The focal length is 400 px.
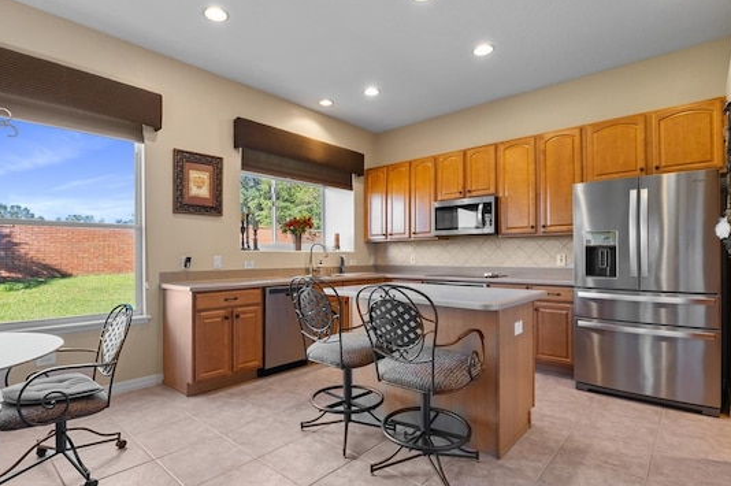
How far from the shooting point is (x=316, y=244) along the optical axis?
5394mm

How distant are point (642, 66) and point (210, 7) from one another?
12.8 feet

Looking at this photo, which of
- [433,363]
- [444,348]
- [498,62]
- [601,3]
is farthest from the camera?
[498,62]

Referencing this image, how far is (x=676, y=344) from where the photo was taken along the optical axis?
322cm

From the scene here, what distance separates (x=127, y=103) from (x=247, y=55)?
1.13 m

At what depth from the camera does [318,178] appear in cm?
521

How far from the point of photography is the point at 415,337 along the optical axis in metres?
2.05

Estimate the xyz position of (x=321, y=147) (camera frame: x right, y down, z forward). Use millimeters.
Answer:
(-580, -1217, 5143)

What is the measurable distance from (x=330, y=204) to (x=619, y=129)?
11.4 ft

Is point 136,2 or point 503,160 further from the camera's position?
point 503,160

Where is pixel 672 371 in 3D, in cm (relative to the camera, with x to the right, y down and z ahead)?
(233, 99, 322)

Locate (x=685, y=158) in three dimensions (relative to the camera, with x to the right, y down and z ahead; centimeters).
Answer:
(268, -71, 361)

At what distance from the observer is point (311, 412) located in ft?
9.83

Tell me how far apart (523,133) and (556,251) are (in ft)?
4.52

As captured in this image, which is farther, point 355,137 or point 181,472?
point 355,137

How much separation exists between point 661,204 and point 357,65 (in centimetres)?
285

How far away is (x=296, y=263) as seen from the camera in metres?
4.89

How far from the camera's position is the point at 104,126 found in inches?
130

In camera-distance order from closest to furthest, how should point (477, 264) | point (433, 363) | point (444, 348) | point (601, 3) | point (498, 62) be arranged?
point (433, 363) < point (444, 348) < point (601, 3) < point (498, 62) < point (477, 264)

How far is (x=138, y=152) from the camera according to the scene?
141 inches

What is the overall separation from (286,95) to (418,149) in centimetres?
196

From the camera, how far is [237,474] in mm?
2114

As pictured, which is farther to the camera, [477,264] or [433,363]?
[477,264]
